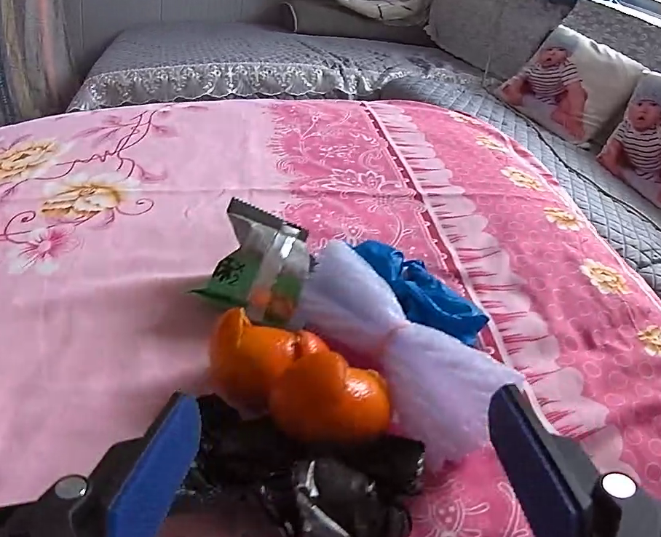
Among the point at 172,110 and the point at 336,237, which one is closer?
the point at 336,237

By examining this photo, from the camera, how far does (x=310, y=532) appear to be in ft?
0.438

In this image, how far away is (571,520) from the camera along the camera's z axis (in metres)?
0.063

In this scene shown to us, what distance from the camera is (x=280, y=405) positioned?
18.9cm

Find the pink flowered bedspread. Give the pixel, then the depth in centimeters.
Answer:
(68, 338), 24.2 centimeters

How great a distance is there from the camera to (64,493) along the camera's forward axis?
0.219 ft

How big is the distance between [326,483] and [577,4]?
185.4 cm

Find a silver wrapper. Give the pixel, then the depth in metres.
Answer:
(264,251), 0.266 metres

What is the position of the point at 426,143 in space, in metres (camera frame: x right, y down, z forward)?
(0.112, -0.147, 0.505)

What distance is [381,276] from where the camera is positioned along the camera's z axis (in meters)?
0.281

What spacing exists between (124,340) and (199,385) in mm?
59

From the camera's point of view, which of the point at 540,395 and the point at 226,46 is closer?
the point at 540,395

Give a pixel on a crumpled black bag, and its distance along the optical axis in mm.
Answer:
(322, 491), 152 mm

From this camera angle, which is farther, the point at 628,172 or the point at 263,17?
the point at 263,17

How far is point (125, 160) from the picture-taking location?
1.369ft

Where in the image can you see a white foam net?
(410, 345)

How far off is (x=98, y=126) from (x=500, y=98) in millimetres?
1254

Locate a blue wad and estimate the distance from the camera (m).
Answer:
(432, 287), 0.276 m

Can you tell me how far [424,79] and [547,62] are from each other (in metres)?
0.417

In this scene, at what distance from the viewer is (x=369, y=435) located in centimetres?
18.9

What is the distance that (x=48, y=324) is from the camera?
248 mm

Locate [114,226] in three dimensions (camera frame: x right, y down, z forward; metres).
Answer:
(-0.174, -0.034, 0.331)
